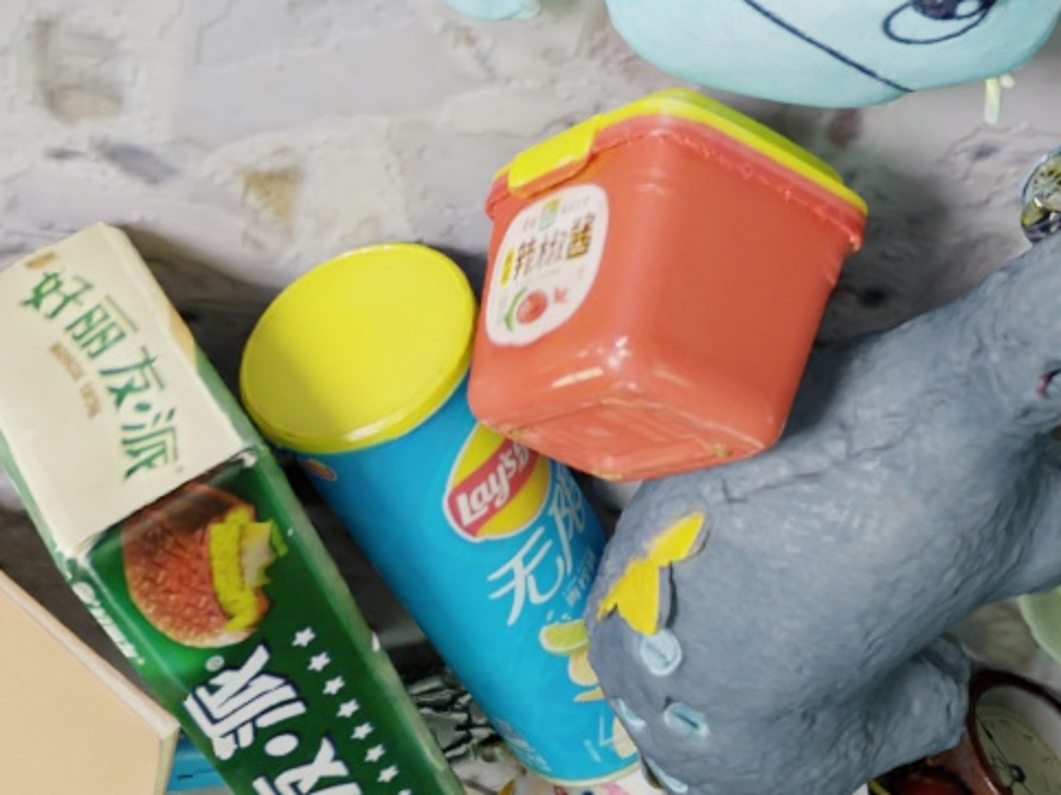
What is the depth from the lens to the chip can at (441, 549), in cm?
63.5
